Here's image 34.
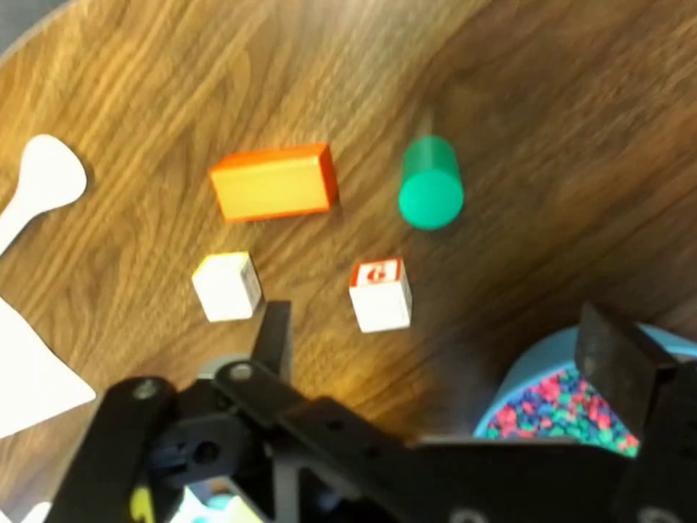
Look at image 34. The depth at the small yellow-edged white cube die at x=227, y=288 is 12 in.
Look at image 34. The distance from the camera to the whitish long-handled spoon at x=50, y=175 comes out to 12 in.
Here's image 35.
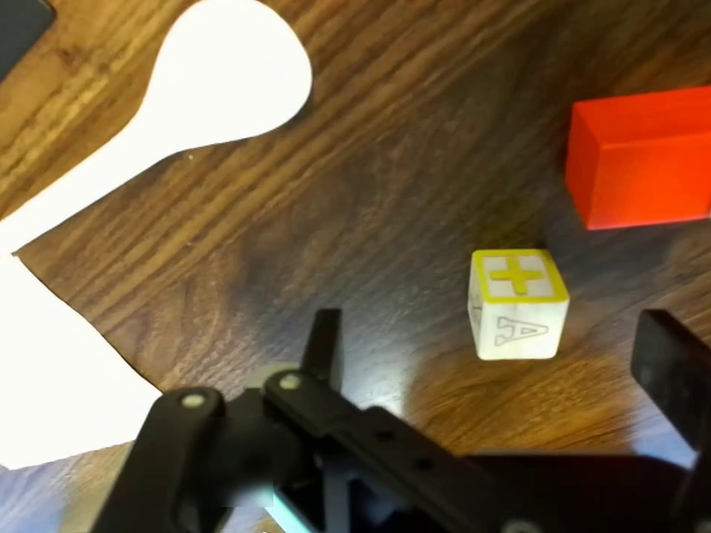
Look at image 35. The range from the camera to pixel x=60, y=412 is 11 in.
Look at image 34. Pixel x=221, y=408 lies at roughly 4 in from the camera.
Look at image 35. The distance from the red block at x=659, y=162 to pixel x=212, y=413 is 5 in.
